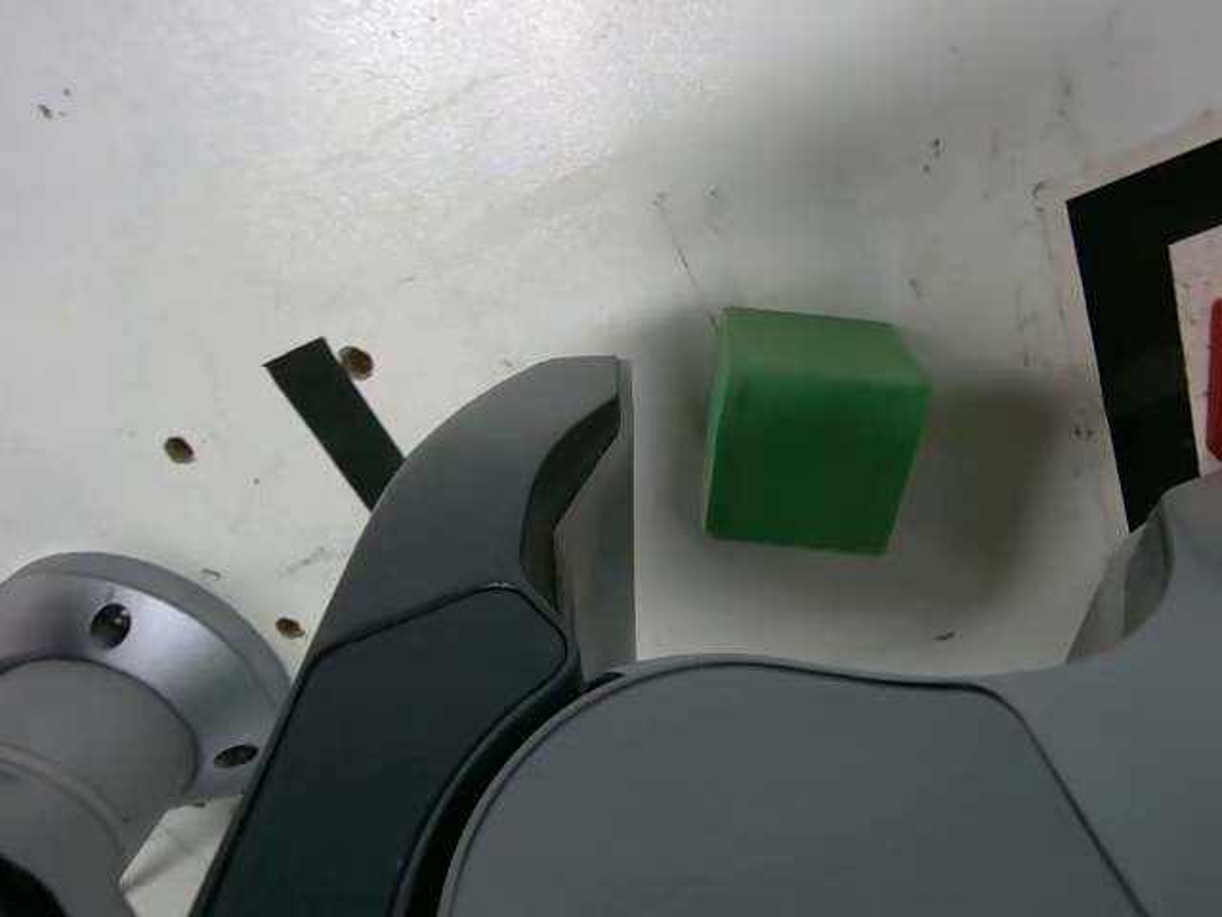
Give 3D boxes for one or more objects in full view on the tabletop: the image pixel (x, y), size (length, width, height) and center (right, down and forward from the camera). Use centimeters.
green cube: [816, 425], [4.1, 4.0, 4.2], [4.2, -1.0, 16.9] cm

